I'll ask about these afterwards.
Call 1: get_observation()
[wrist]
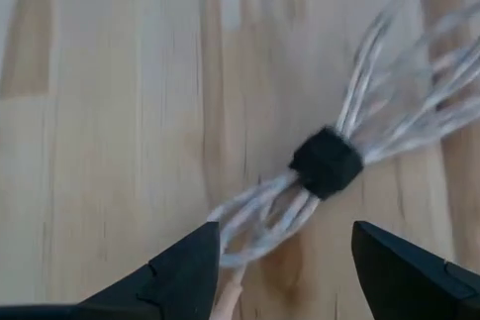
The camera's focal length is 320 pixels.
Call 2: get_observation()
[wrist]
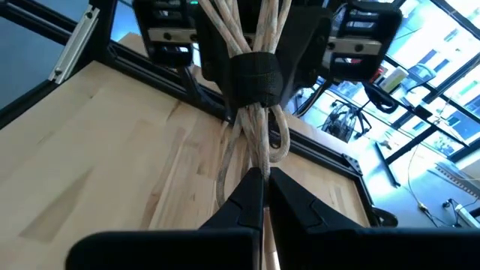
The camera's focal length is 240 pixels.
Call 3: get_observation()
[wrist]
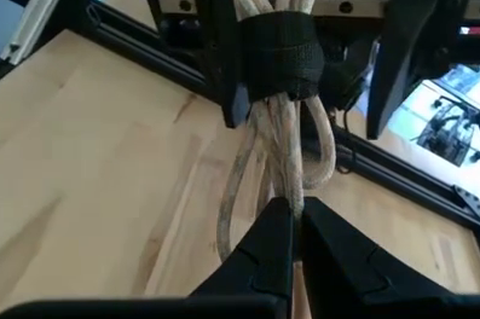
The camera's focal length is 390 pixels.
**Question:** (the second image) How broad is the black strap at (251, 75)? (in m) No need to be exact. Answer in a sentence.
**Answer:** For the black strap at (251, 75), the width is 0.02 m.

